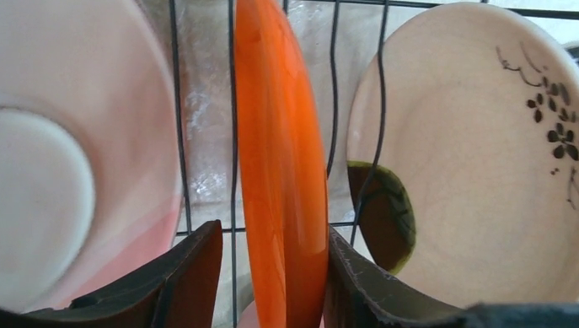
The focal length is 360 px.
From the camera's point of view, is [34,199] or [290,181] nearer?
[290,181]

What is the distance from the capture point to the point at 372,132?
228 millimetres

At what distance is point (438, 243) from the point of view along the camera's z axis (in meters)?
0.190

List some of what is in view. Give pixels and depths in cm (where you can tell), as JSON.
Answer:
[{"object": "pink plate", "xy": [51, 133], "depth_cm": 12.6}, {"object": "cream bowl", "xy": [481, 151], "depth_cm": 15.9}, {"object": "orange plate", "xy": [278, 175]}]

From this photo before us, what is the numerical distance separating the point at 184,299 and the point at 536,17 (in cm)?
26.7

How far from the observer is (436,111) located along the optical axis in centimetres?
18.2

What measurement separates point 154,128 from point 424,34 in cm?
13.6

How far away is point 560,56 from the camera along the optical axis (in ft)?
0.372

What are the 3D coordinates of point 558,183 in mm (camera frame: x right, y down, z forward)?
(94, 7, 126)

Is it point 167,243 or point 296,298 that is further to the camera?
point 167,243

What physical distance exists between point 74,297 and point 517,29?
19.7 cm

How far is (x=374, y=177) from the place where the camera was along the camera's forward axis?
0.229m

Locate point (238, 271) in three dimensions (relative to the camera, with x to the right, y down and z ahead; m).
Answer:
(-0.036, 0.075, 0.253)

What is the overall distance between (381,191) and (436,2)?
0.117 meters

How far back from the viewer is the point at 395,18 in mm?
213

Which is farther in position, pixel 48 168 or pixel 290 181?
pixel 48 168

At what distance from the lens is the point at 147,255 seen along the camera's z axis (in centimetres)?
18.6

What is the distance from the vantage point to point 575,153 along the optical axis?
0.118 m
